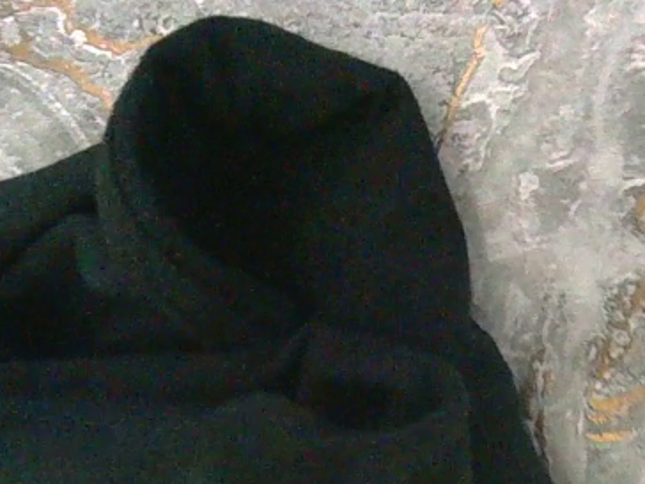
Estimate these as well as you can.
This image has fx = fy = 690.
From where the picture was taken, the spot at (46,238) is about 14 cm away.
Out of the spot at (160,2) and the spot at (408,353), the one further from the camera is the spot at (160,2).
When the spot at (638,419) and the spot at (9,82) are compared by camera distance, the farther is the spot at (9,82).
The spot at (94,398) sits 13 cm from the camera.
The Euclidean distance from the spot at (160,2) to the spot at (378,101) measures 5 cm.
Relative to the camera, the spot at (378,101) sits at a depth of 12 cm.
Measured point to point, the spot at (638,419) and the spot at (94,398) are 10 cm apart.
